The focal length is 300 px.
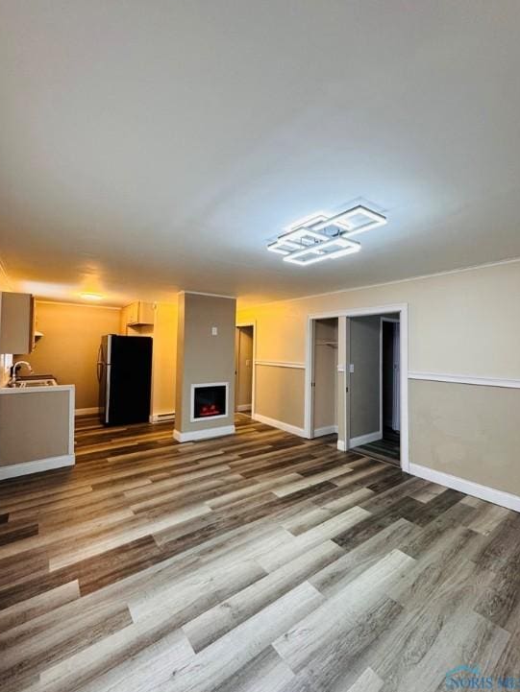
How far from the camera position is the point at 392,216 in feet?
6.89

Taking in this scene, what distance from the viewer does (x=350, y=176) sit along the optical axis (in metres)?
1.62

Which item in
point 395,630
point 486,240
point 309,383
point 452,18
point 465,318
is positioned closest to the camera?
point 452,18

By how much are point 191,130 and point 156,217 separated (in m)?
1.02

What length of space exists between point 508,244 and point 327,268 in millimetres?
1634

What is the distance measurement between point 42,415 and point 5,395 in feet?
1.46

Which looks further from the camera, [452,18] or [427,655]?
[427,655]

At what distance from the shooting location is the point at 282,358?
587 centimetres

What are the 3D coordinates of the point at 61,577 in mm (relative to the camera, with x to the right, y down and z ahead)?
(-1306, 1525, 2058)

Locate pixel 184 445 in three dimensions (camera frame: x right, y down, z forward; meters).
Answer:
(-1.19, 1.56, 4.82)

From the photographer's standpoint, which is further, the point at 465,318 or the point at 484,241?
the point at 465,318

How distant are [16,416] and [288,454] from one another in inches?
136

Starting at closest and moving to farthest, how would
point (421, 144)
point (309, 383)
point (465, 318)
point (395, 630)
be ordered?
point (421, 144)
point (395, 630)
point (465, 318)
point (309, 383)

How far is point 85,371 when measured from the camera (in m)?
7.00

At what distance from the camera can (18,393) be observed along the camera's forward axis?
3.60m

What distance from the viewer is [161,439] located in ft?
17.0

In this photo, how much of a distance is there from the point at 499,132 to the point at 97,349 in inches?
302

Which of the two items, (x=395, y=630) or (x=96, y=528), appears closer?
(x=395, y=630)

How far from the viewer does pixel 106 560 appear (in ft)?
7.29

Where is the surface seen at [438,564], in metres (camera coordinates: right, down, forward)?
(1.28, 1.57, 2.22)

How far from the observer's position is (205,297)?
5209 mm

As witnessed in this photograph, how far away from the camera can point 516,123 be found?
122 centimetres

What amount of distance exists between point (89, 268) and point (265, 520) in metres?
3.43
